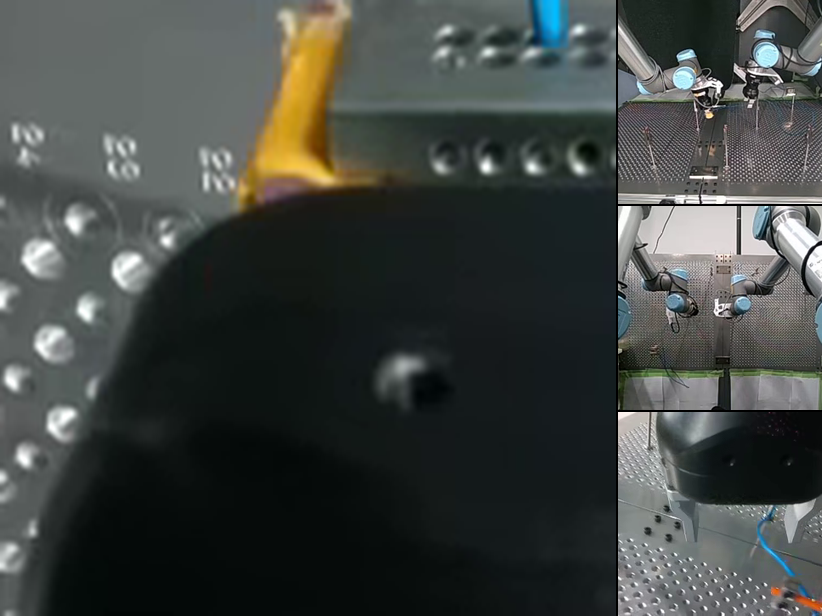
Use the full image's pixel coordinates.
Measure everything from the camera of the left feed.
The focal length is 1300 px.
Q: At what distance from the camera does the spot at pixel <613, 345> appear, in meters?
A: 0.077 m from the camera.
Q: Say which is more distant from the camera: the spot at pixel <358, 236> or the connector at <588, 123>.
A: The connector at <588, 123> is more distant.
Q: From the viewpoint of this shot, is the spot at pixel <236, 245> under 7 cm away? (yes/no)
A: No
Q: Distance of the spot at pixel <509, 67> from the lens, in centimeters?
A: Approximately 11.9 cm.
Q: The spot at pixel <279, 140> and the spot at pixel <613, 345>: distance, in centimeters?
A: They're about 5.4 cm apart.
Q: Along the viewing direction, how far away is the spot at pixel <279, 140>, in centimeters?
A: Estimated at 12.3 cm.
